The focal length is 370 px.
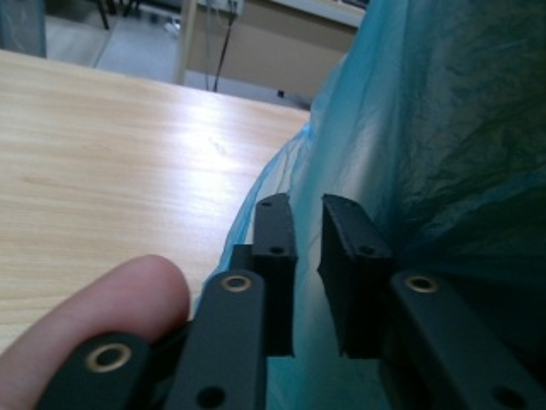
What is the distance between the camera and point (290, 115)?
1.687ft

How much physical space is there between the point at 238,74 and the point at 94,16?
2136 millimetres

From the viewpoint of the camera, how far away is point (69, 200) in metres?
0.250

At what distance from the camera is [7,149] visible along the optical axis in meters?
0.275

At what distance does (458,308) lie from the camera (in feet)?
0.208

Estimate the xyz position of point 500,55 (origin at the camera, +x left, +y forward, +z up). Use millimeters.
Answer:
(-48, 77, 31)

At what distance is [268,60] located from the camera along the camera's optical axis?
5.228ft

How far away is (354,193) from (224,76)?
5.258ft

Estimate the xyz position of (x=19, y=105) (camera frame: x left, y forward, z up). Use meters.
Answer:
(0.228, 0.330, 0.090)

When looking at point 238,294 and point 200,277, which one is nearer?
point 238,294

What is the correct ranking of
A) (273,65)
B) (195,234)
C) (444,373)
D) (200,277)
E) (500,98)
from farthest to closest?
(273,65), (195,234), (200,277), (500,98), (444,373)

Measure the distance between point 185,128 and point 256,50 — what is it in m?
1.305

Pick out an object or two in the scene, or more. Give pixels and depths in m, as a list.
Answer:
- bag [466,146]: 0.083 m

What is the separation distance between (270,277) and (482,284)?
51 mm

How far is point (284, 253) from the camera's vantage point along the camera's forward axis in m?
0.078

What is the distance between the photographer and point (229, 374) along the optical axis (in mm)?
50

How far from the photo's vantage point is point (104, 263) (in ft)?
0.707

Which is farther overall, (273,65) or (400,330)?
(273,65)
